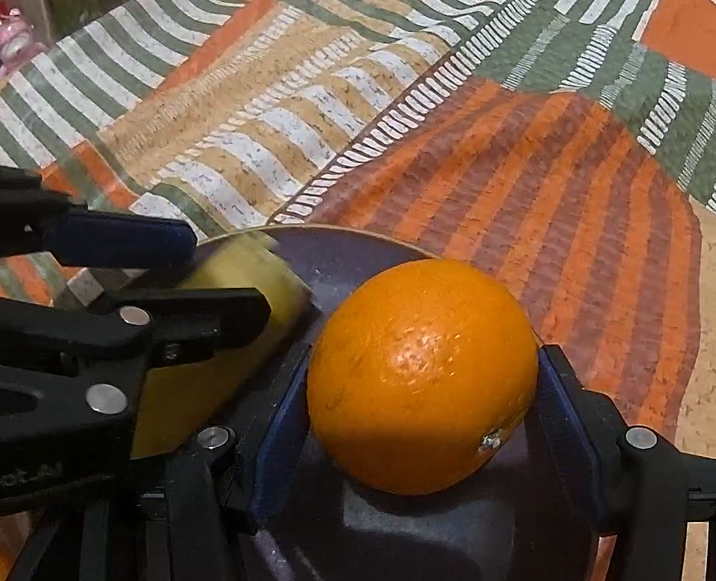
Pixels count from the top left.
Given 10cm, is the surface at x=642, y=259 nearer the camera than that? No.
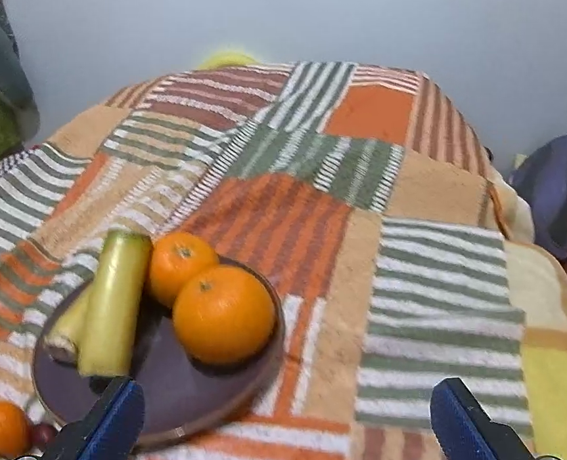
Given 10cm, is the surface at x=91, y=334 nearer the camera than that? No.
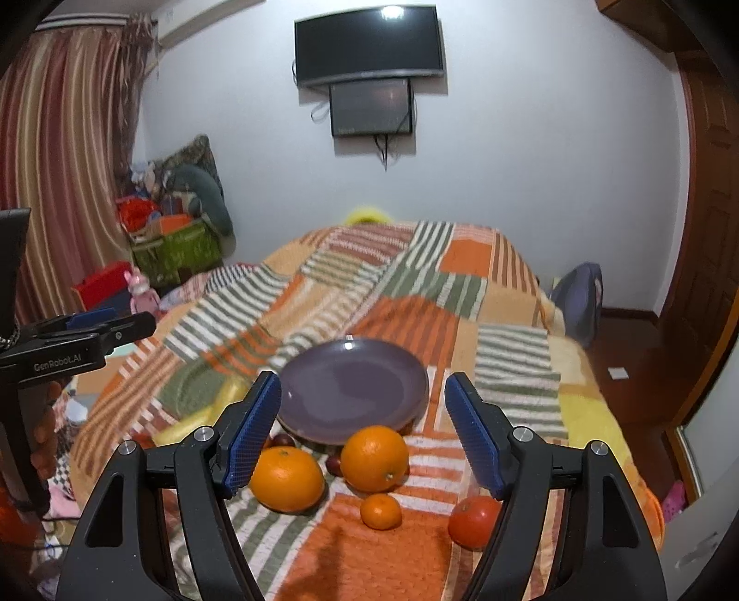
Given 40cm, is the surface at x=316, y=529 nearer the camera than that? Yes.
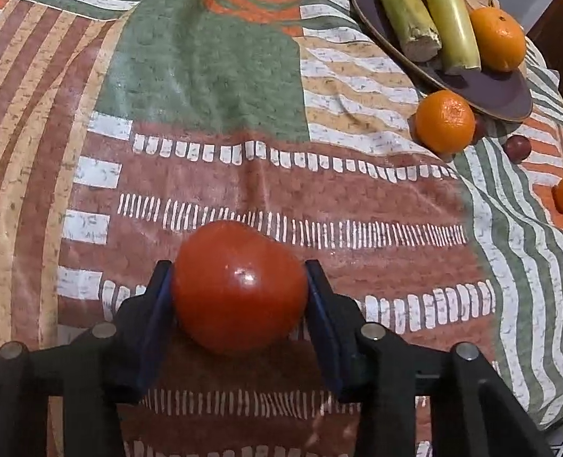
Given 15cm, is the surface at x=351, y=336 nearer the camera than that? Yes.
